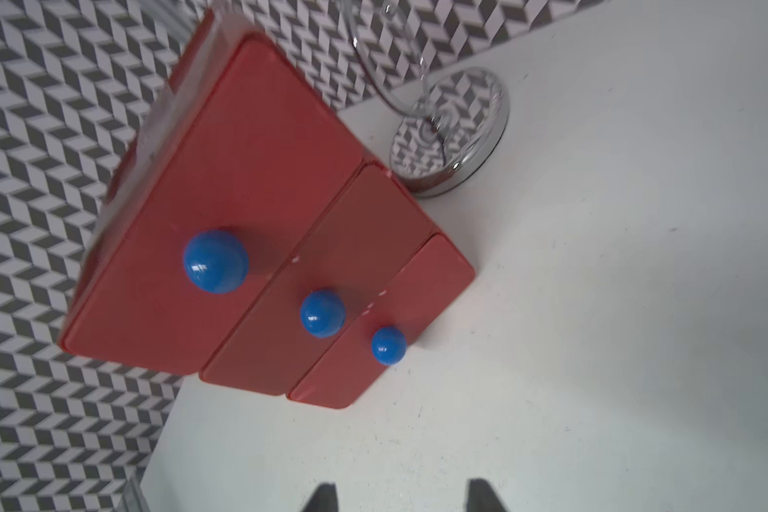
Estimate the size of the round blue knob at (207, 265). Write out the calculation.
True size: about 3.0 cm
Endpoints: (188, 276), (243, 248)
Apparent size = sqrt((243 - 188)^2 + (276 - 248)^2) = 62 px
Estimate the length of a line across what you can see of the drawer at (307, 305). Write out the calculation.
True size: about 17.9 cm
Endpoints: (238, 387), (404, 192)
Apparent size = sqrt((404 - 238)^2 + (387 - 192)^2) = 256 px
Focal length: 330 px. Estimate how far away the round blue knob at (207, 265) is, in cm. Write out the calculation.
Depth = focal length * true size / apparent size = 330 * 3.0 / 62 = 16.0 cm
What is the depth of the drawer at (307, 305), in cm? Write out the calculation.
Depth = focal length * true size / apparent size = 330 * 17.9 / 256 = 23.1 cm
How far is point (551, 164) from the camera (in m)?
0.284
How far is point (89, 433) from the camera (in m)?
0.584
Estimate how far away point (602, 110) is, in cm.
27.7
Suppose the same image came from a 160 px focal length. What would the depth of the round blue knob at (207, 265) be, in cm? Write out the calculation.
Depth = focal length * true size / apparent size = 160 * 3.0 / 62 = 7.7 cm
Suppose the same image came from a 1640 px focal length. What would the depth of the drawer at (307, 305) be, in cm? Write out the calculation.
Depth = focal length * true size / apparent size = 1640 * 17.9 / 256 = 114.7 cm
